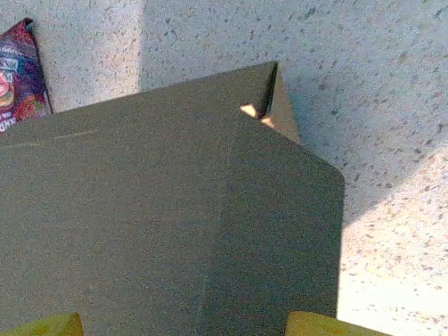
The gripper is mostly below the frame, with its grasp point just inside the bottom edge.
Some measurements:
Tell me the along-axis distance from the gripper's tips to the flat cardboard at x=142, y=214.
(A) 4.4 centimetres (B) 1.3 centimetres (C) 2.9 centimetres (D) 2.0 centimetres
A
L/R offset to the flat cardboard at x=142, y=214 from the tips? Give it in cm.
Left 1.5 centimetres.
